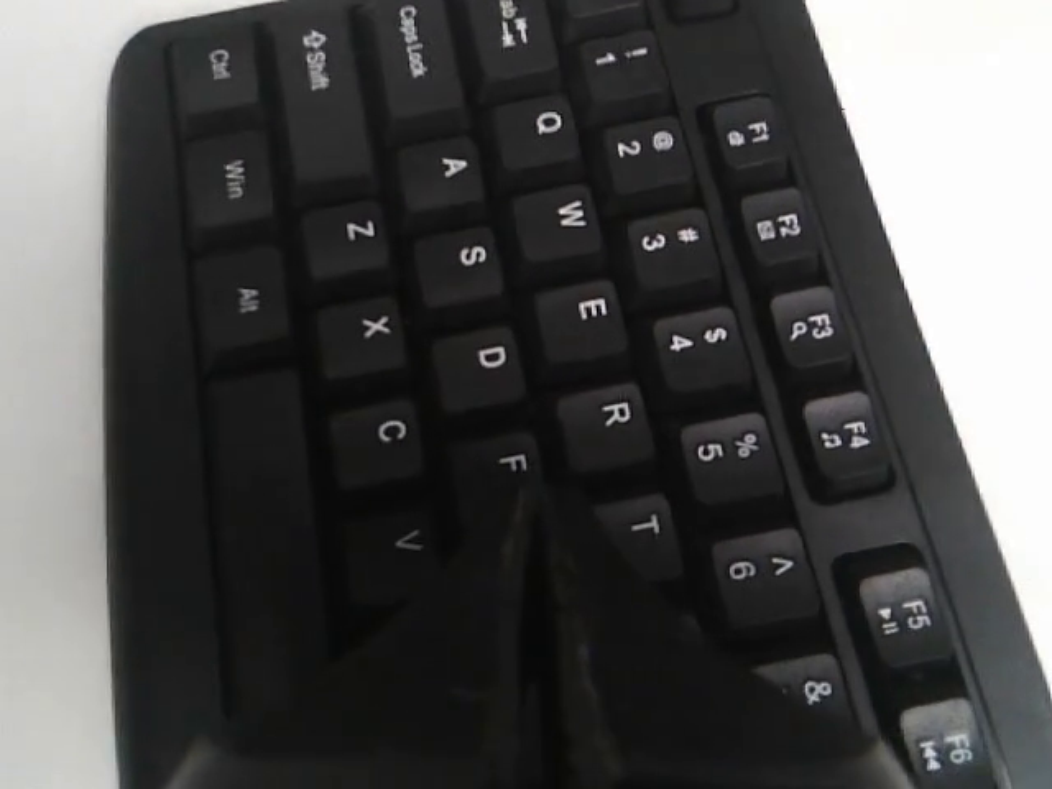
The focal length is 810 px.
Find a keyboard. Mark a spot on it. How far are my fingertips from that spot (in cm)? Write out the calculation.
Where the fingertips would meet: at (535, 590), depth ≈ 12.0 cm
Keyboard: at (495, 247), depth ≈ 14.7 cm
Forward = object depth - fingertip depth = 14.7 - 12.0 = 2.7 cm
Right of the fingertips ≈ -0.7 cm
Down from the fingertips ≈ -5.5 cm
Distance = sqrt(forward^2 + right^2 + down^2) = sqrt(2.7^2 + (-0.7)^2 + (-5.5)^2) = 6.2 cm
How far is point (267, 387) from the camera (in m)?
0.14
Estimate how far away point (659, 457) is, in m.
0.14
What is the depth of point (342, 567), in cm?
13.3
